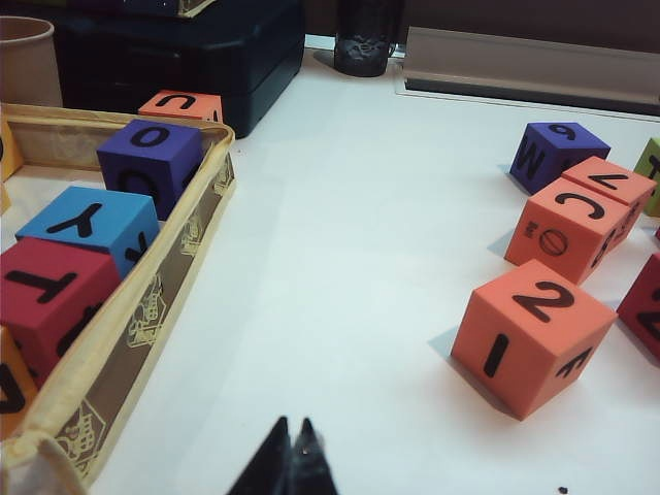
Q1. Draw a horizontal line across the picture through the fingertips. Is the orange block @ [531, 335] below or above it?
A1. Above

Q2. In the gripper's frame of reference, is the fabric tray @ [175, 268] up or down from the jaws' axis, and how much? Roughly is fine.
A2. Down 6 centimetres

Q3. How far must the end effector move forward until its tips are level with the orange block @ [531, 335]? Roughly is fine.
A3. 10 centimetres

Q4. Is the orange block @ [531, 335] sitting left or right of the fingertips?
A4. Right

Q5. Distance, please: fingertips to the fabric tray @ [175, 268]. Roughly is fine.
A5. 20 centimetres

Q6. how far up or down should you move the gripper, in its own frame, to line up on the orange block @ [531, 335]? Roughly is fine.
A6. Down 6 centimetres

